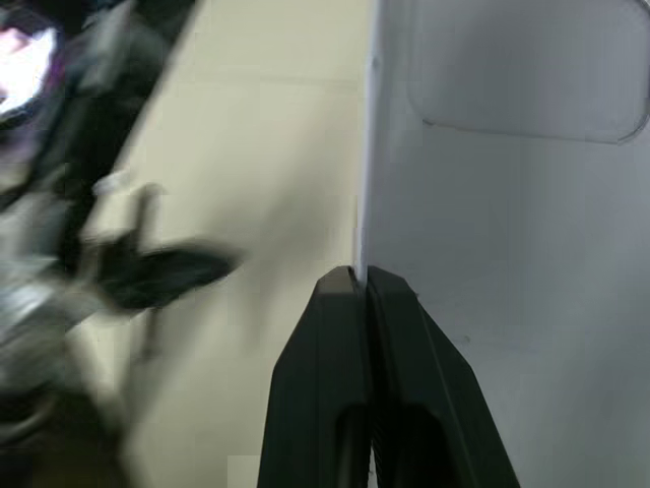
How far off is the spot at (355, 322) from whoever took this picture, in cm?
7.1 centimetres from the camera.

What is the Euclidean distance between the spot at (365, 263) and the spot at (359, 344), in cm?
approx 2.6 centimetres

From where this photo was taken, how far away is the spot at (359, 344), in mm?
I'd estimate 67 millimetres.

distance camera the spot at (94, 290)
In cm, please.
Roughly 25.7 centimetres from the viewpoint.

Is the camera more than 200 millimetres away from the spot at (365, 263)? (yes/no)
no

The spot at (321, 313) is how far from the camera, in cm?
The depth is 7.4 centimetres.

